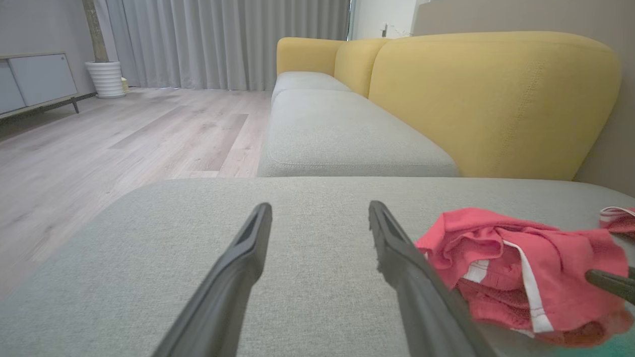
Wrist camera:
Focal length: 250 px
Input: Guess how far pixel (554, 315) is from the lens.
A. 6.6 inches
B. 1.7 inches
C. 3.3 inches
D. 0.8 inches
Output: A
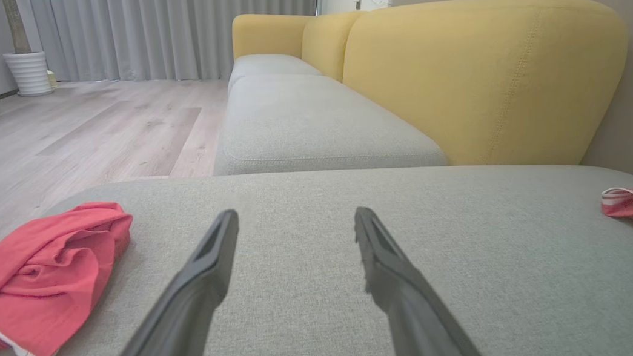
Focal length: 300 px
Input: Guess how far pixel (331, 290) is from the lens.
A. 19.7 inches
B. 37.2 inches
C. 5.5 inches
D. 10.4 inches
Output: D
